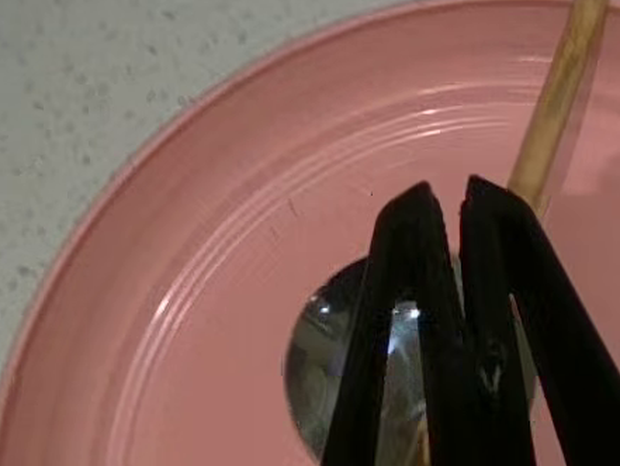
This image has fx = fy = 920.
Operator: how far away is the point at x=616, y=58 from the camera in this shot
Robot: about 193 mm
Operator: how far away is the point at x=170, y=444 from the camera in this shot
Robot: about 203 mm
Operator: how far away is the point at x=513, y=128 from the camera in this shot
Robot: about 204 mm
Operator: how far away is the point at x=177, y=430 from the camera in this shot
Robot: about 204 mm
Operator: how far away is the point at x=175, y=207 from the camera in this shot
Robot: about 213 mm
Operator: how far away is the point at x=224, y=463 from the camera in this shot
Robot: about 199 mm
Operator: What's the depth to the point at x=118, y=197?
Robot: about 209 mm
